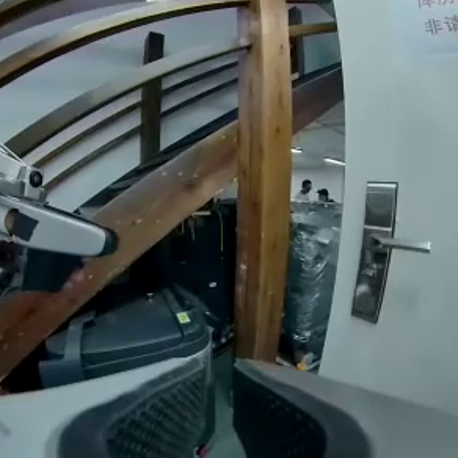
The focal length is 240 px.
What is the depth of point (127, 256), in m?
0.723
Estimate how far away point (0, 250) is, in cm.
18.3
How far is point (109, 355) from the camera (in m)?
0.593
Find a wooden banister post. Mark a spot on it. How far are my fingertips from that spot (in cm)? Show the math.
Where the fingertips would meet: pixel (201, 353), depth: about 10.7 cm
Wooden banister post: pixel (265, 69), depth: about 72.3 cm
Ahead = object depth - fingertip depth = 72.3 - 10.7 = 61.6 cm
Right of the fingertips: about 18.2 cm
Down from the fingertips: about -66.6 cm
Total distance = sqrt(ahead^2 + right^2 + down^2) = sqrt(61.6^2 + 18.2^2 + (-66.6)^2) = 92.5 cm
